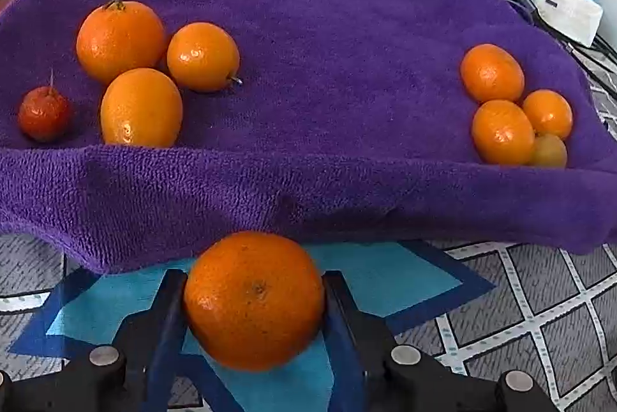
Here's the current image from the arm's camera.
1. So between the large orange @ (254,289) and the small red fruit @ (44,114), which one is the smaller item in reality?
The small red fruit.
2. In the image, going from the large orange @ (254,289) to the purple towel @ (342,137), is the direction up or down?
Up.
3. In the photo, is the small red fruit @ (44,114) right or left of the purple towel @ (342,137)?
Left.
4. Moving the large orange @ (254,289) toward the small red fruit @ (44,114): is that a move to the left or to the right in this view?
Left.
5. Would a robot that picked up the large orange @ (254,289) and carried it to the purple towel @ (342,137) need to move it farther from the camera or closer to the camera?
Farther.
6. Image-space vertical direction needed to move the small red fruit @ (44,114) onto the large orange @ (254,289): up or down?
Down.
